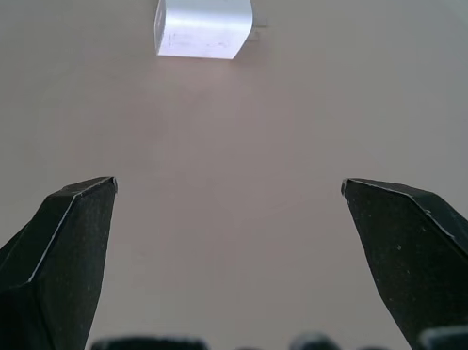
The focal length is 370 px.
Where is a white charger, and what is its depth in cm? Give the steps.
Pixel: (202, 23)
Endpoints: (155, 20), (253, 26)
Size in pixels = √((253 - 155)² + (26 - 20)²) = 98 px
Actual size ≈ 5.5 cm
Distance = focal length × actual size / size in pixels = 370 × 5.5 / 98 = 20.8 cm
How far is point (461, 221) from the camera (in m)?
0.068
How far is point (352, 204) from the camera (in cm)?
9.8
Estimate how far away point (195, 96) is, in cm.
21.7
